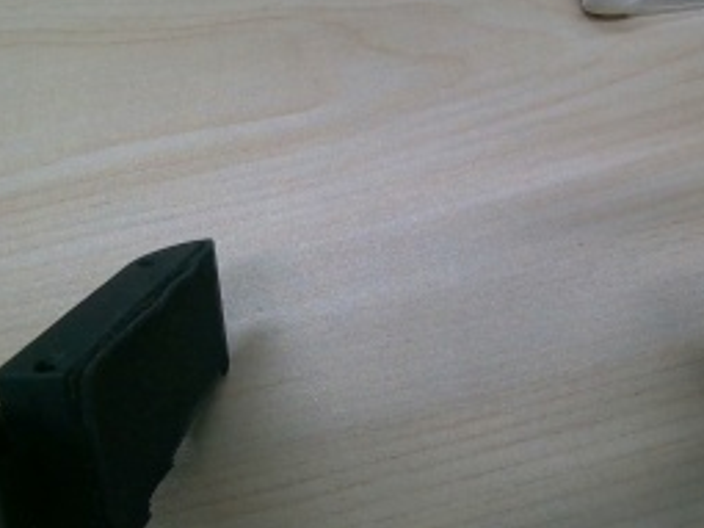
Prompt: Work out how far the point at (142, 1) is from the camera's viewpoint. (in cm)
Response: 15.0 centimetres.

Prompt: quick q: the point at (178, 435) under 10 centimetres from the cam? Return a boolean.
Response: True

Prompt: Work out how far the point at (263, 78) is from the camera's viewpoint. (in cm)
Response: 13.5 centimetres.

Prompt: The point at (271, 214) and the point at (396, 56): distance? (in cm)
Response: 4.7 centimetres.

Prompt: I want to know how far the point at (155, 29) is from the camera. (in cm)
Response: 14.5 centimetres.

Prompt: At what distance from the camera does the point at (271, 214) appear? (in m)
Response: 0.121 metres.

